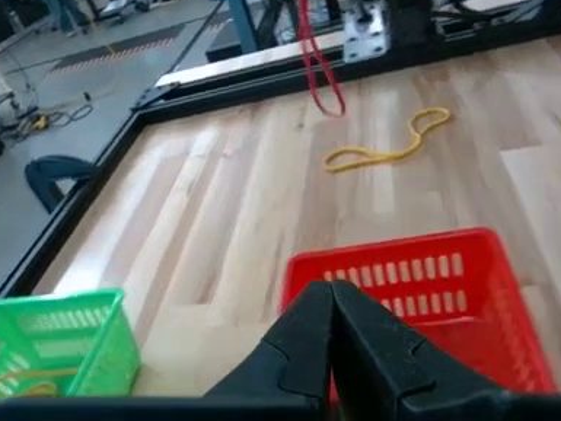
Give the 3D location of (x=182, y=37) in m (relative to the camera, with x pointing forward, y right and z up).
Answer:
(4.512, -0.920, 1.639)

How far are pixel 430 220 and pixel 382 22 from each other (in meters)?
0.382

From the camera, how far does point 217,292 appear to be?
34.9cm

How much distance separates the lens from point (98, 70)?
14.363 feet

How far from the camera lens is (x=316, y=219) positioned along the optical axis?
0.382 m

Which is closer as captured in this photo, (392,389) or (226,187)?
(392,389)

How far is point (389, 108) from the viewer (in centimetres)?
48.9

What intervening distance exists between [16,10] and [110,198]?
590.2 centimetres

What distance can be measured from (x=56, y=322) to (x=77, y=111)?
12.282ft

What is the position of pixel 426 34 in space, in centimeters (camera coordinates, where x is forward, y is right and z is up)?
(53.6, 16.6, 20.0)

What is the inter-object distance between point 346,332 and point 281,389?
0.088ft

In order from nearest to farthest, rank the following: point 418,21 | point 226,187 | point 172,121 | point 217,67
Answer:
1. point 226,187
2. point 418,21
3. point 172,121
4. point 217,67

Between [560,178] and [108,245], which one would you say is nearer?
[560,178]

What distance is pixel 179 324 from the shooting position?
33.5cm

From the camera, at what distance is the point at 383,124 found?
1.536 ft

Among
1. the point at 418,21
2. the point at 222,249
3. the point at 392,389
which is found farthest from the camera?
the point at 418,21

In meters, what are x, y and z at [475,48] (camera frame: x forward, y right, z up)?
(0.528, 0.220, 0.182)

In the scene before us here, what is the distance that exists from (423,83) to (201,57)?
3460 millimetres

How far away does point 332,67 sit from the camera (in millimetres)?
568

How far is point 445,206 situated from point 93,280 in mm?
294

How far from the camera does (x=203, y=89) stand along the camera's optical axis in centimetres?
66.1

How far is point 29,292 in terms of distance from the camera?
0.416 meters
